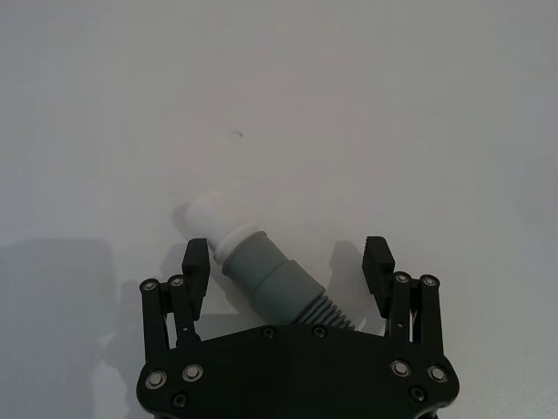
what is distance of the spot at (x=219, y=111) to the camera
0.203 m

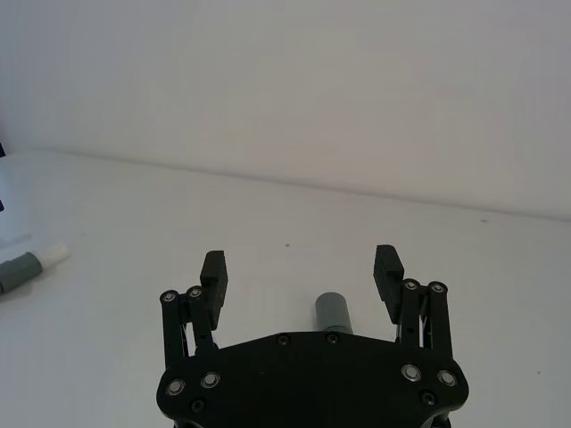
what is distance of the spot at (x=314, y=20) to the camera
0.405 m

